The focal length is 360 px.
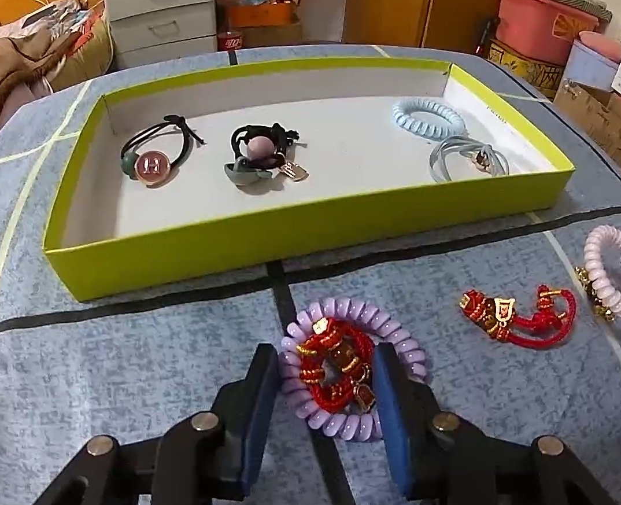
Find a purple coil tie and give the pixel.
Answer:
(395, 332)

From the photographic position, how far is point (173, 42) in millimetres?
1031

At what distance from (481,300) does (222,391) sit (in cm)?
10.8

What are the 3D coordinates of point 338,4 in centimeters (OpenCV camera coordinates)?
(12.5, -120.8, 142.8)

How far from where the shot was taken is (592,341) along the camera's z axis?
128mm

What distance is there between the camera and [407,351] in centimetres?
12.1

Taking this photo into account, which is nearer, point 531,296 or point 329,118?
point 531,296

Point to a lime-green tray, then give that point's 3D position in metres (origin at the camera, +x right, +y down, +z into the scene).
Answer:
(270, 244), at (-0.016, -0.003, 0.139)

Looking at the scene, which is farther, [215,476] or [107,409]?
[107,409]

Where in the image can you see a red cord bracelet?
[513,318]

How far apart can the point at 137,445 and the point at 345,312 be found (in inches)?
3.27

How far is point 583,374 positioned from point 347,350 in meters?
0.112

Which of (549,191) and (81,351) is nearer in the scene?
(81,351)

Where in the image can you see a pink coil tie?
(610, 298)

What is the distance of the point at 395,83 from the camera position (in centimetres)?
25.3

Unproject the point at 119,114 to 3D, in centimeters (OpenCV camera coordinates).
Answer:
(-13.2, -9.6, 20.7)

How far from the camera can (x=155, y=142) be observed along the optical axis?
0.207m

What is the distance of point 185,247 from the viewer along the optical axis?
126 millimetres

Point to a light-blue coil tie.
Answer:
(427, 115)

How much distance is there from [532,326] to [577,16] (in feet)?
3.545

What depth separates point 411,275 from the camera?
14.8 cm

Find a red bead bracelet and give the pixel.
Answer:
(336, 367)

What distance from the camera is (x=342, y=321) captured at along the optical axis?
0.125 m
